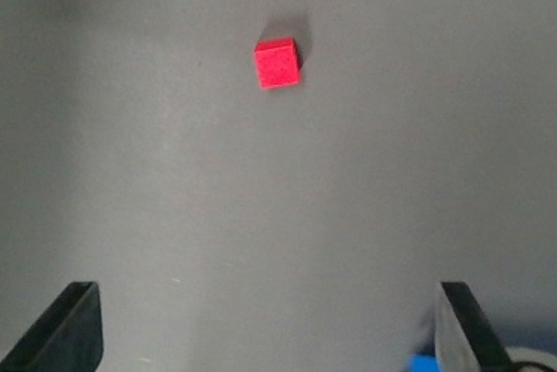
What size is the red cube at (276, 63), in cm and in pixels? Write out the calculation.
True size ~ 4.3 cm
Edge pixels: (272, 40), (281, 86)
Size in the image = sqrt((281 - 272)**2 + (86 - 40)**2) = 47 px
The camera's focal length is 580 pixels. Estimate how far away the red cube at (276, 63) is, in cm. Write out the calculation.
Distance from the camera = focal length * true size / size in the image = 580 * 4.3 / 47 = 53.1 cm
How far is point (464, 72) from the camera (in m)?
0.555
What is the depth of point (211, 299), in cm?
64.7
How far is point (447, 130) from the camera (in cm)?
57.5
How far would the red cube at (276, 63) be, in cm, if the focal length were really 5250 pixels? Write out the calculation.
Distance from the camera = focal length * true size / size in the image = 5250 * 4.3 / 47 = 480.3 cm
